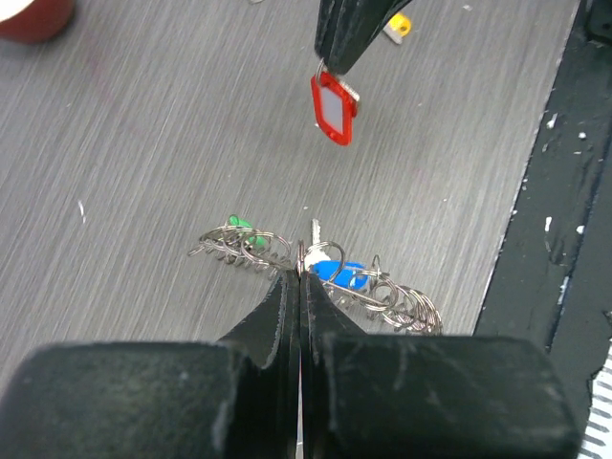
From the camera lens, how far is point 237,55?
0.368 m

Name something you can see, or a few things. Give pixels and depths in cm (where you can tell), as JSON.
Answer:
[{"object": "green key", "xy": [239, 222], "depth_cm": 34.1}, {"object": "keyring", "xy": [397, 301]}, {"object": "red key", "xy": [333, 108], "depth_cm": 15.7}, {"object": "blue key", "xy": [337, 274]}]

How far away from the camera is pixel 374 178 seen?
34.1 centimetres

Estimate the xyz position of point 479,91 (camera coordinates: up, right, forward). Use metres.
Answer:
(0.131, 0.161, 0.347)

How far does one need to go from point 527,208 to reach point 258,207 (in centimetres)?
23.9

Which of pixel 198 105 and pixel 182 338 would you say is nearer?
pixel 182 338

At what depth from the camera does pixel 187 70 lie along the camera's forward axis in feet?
1.213

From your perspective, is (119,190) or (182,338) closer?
(182,338)

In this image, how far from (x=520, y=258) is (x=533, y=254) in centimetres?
1.1

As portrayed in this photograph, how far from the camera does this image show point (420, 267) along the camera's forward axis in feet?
1.070

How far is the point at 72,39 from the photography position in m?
0.384

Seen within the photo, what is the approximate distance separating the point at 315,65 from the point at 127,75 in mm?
188

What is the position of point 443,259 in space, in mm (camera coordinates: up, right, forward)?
(-24, 119, 326)

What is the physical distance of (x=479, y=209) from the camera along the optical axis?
1.084 feet

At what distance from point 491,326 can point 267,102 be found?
0.933 feet

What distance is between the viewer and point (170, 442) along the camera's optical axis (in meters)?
0.029

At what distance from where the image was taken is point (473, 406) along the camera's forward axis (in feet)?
0.100

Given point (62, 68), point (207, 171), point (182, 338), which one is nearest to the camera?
point (182, 338)
